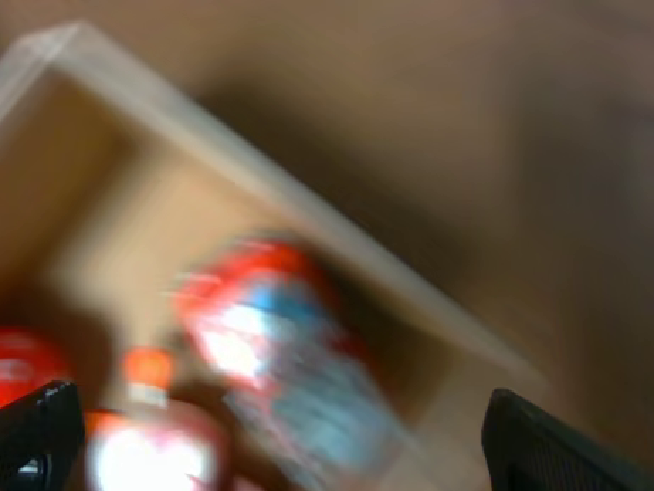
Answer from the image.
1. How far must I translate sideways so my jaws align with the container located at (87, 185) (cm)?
left 9.6 centimeters
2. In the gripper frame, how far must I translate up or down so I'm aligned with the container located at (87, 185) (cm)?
up 0.7 centimeters
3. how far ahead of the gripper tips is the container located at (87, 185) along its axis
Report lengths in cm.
15.0 centimeters
